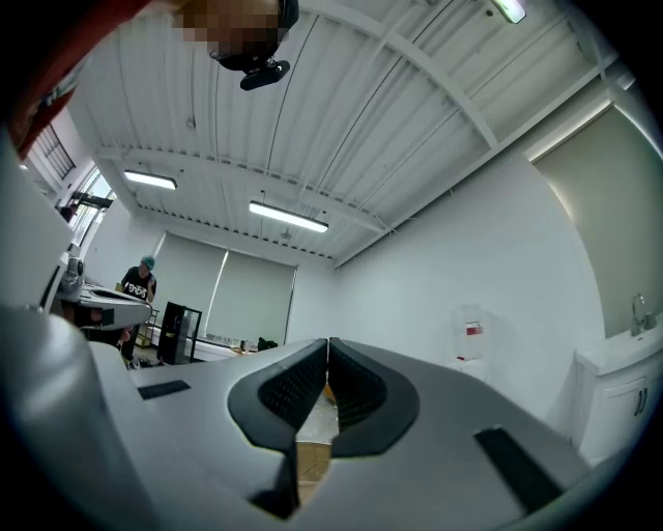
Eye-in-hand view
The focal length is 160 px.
Q1. Going by depth from the camera, is pixel (408, 228) the nearer one relative to pixel (240, 337)? Return a boolean.
A1. True

Q2. Going by depth from the camera, is pixel (207, 182) the nearer one relative to pixel (227, 311)? Return a boolean.
A2. True

Q3. Going by depth from the camera, is pixel (243, 317) the nearer one relative to pixel (391, 257)? Return a boolean.
A3. False

